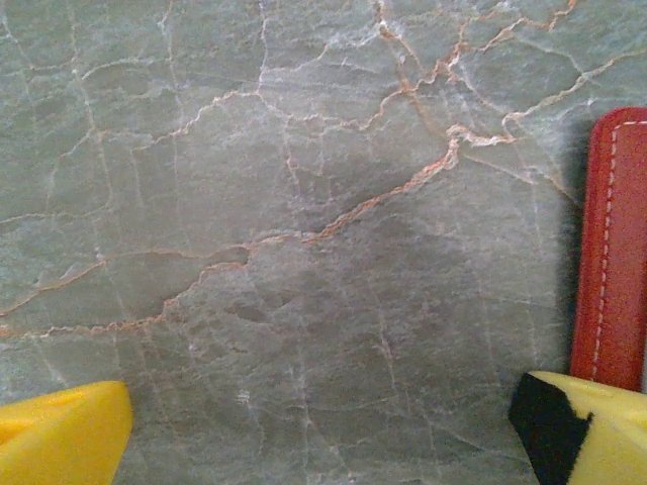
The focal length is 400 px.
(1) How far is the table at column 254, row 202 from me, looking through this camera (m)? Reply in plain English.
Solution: The camera is separated from the table at column 254, row 202 by 0.093 m.
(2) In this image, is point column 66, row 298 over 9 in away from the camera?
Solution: Nope.
